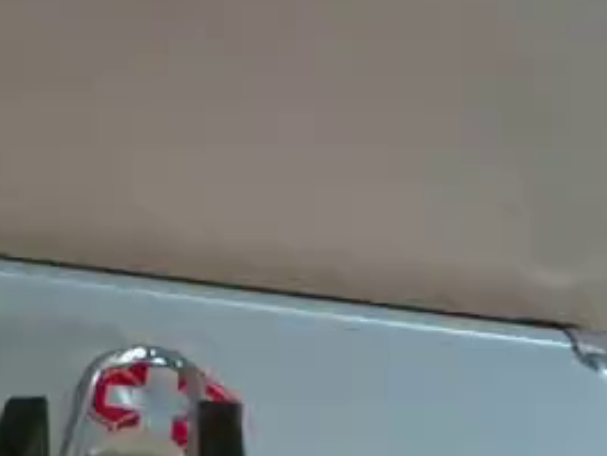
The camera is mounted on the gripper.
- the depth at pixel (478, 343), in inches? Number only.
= 9.1
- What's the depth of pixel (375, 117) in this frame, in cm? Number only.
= 21.8
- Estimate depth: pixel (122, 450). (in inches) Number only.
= 6.2
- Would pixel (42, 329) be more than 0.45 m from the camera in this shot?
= no
